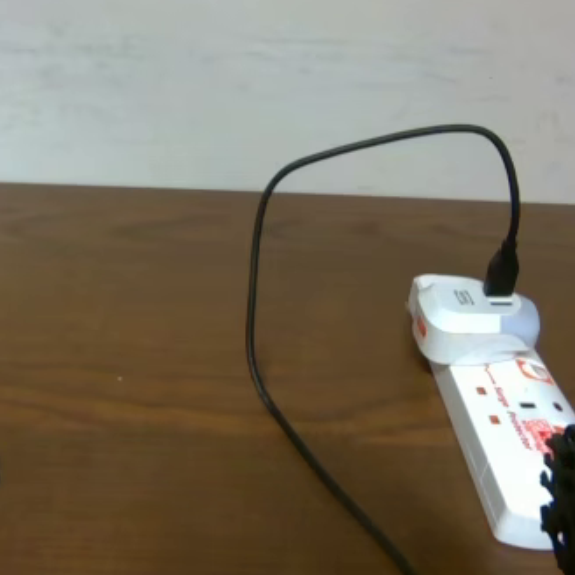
What distance lies between the socket at [511, 425] and the tips of the gripper?

approx. 24.8 centimeters

